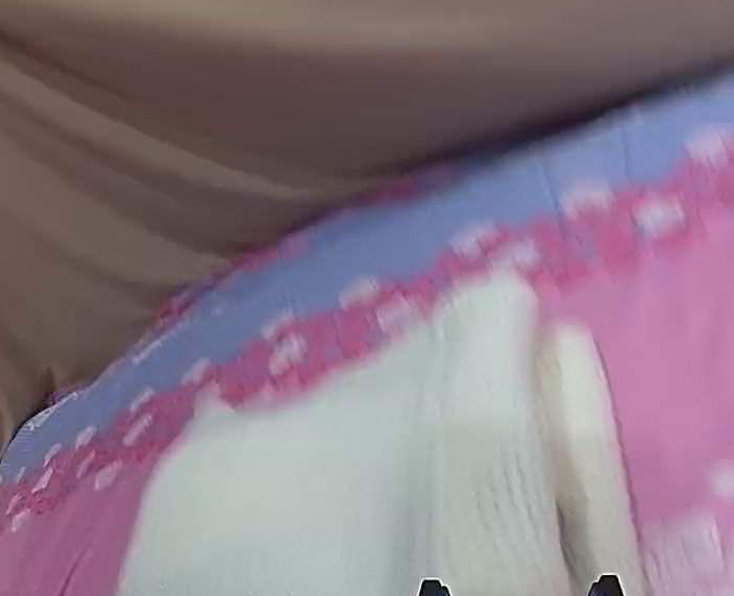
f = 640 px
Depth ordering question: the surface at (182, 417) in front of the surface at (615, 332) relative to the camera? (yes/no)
no
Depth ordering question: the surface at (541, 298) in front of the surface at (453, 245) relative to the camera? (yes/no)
yes
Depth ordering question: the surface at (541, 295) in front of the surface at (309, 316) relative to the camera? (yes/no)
yes
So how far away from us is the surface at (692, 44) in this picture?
roughly 49.7 cm
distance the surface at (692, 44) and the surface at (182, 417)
roughly 56.2 cm
